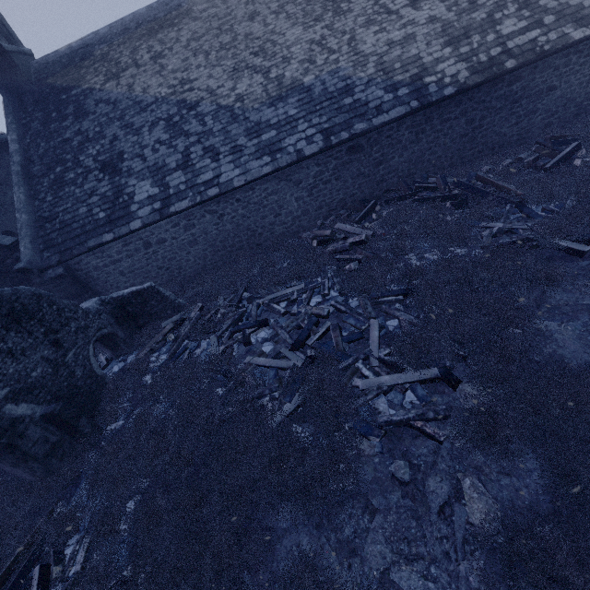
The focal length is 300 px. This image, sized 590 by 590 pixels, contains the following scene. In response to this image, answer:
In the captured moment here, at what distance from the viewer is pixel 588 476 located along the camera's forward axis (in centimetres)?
361

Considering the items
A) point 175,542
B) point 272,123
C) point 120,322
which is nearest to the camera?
point 175,542

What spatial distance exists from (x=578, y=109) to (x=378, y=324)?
11797 mm

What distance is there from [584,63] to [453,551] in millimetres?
14726

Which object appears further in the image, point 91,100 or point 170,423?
point 91,100

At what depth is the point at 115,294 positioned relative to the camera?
9.52 m

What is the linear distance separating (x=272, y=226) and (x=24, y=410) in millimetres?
8778

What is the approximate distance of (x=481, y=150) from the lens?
1101 cm

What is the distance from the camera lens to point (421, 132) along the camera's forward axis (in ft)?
33.9

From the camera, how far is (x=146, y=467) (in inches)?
233

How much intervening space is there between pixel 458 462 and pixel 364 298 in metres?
4.04

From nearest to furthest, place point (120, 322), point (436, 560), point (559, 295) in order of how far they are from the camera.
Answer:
point (436, 560), point (559, 295), point (120, 322)

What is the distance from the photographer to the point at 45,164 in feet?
38.1

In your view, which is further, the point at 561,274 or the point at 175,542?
the point at 561,274

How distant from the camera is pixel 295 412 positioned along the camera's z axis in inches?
229

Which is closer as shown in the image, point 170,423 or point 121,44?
point 170,423

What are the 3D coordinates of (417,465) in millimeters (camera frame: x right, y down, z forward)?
(1886, 2626, 4555)

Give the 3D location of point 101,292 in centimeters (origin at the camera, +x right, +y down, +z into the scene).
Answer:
(-787, -9, 1202)

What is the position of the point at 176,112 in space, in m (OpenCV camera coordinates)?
(-4.45, -6.84, 11.08)

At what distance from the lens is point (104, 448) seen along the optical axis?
257 inches

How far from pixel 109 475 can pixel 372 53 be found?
1436 cm

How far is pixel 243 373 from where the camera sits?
7059 mm

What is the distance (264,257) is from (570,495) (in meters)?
9.11
